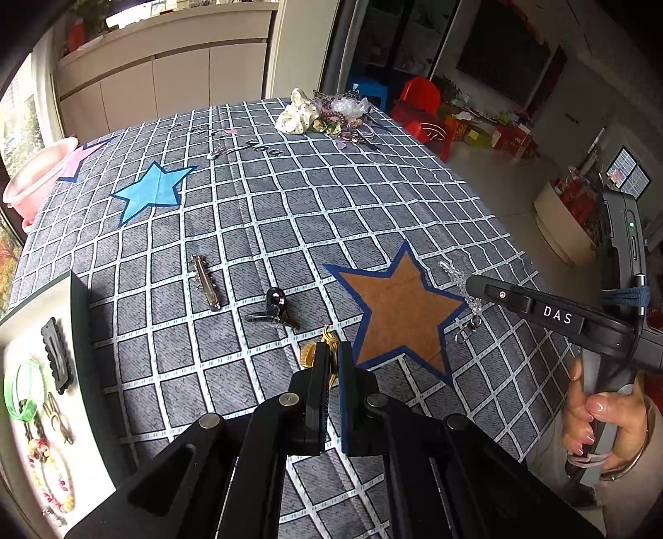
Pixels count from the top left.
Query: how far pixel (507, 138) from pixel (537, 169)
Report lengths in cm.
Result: 84.4 centimeters
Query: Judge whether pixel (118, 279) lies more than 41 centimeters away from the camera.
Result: no
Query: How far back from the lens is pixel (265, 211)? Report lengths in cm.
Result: 26.4 centimeters
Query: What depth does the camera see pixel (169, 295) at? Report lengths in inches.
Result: 7.4 inches
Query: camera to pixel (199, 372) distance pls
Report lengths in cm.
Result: 16.4 centimeters
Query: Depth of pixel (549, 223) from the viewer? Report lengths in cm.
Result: 141.0 centimeters
